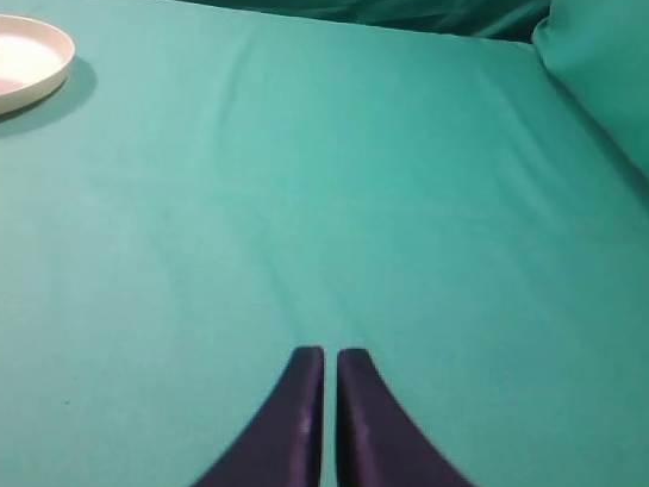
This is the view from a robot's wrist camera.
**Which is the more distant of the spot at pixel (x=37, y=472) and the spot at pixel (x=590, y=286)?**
The spot at pixel (x=590, y=286), by depth.

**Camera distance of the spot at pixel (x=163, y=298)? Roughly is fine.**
I'd say 32 centimeters.

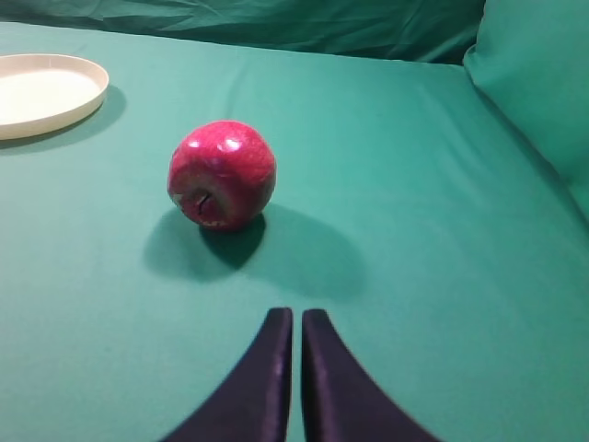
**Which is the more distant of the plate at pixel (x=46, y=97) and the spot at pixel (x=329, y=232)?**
The plate at pixel (x=46, y=97), by depth.

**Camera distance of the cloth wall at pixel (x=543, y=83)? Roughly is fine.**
I'd say 45 centimeters.

